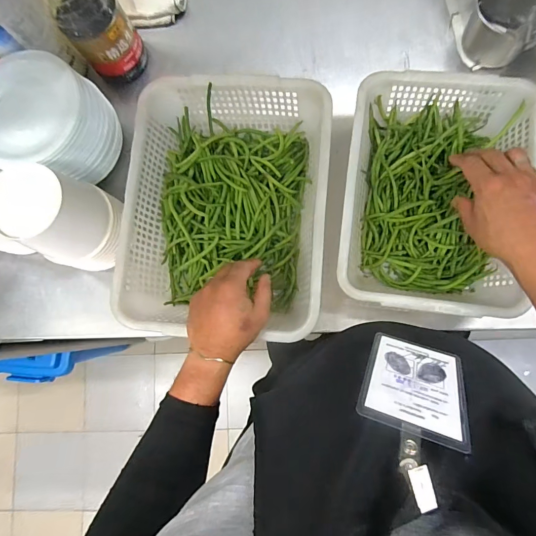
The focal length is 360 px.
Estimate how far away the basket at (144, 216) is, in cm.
56.7
